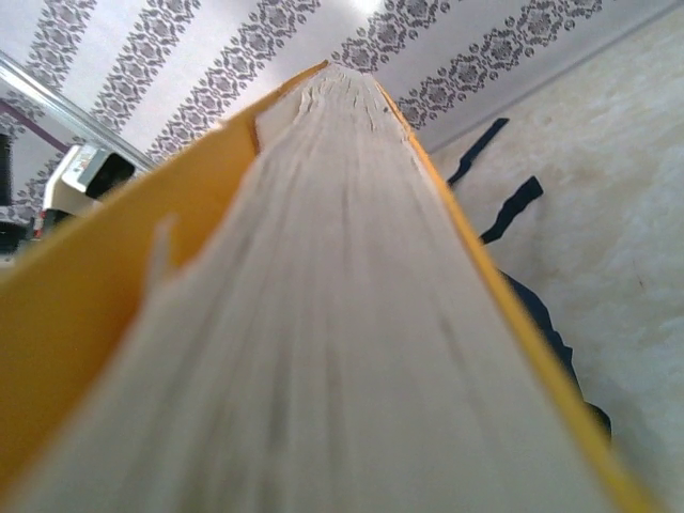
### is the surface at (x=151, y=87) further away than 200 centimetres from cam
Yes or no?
no

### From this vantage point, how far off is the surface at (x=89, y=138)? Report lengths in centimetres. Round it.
93 centimetres

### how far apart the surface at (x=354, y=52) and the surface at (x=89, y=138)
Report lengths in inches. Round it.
25 inches

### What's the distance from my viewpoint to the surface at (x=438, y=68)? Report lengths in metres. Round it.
0.68 metres

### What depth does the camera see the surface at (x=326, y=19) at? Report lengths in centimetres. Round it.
66 centimetres

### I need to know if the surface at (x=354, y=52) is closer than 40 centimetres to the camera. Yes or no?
no

